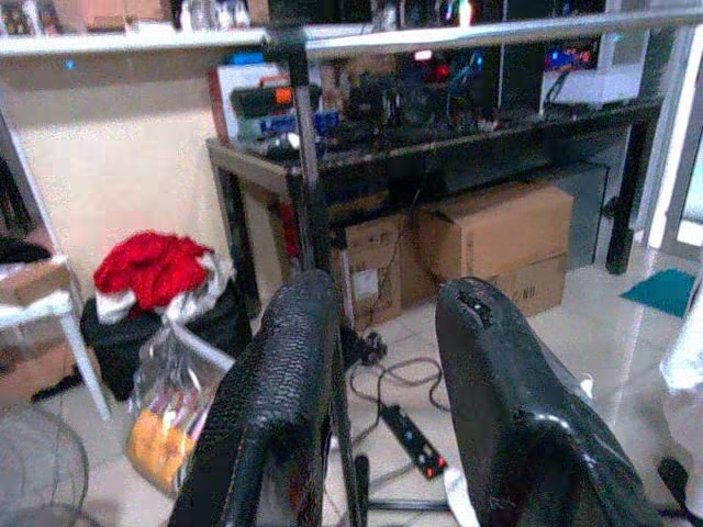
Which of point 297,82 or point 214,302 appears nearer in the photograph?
point 297,82

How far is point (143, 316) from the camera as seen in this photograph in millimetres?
1249

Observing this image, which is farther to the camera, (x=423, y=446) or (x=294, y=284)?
(x=423, y=446)

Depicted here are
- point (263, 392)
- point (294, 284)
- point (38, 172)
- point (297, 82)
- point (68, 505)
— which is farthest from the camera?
point (38, 172)

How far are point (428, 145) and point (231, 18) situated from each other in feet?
3.011

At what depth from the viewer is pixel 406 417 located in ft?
3.598

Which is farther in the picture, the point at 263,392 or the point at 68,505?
the point at 68,505

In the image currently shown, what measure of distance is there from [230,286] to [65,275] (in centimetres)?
43.9

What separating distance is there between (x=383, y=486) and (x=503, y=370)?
39.39 inches

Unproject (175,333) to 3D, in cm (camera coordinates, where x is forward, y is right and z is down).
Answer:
(100.9, -40.8, 15.4)

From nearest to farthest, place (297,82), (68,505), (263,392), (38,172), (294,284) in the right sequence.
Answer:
(263,392)
(294,284)
(297,82)
(68,505)
(38,172)

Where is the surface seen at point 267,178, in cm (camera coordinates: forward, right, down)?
(101.2, -19.8, -19.8)

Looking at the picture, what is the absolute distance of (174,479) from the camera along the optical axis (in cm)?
92.0

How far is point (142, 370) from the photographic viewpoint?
3.458ft

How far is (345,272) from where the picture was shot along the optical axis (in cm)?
130.6

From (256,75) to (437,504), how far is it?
1229mm

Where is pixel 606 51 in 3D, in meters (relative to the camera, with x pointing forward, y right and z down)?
(1.254, 0.722, -0.614)

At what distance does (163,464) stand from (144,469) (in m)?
0.069

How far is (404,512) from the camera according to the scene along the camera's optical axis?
0.902 meters

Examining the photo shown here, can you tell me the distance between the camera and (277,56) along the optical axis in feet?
1.754

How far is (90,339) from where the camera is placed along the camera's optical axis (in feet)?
3.848

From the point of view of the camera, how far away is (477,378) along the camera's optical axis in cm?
7.2

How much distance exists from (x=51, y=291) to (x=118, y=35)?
29.45 inches
